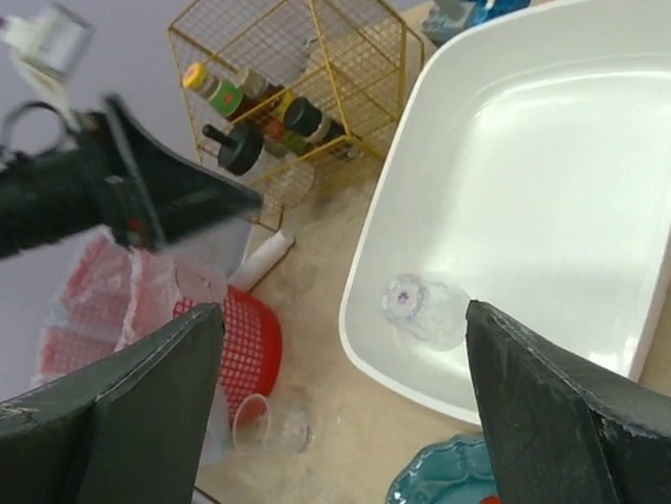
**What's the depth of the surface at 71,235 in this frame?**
Approx. 36.9cm

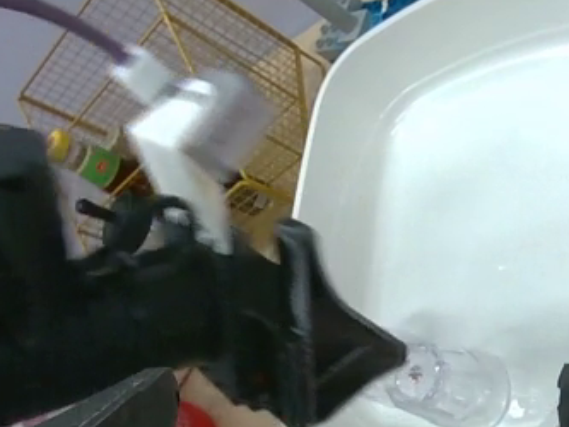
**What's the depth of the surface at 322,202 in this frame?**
Approx. 59.7cm

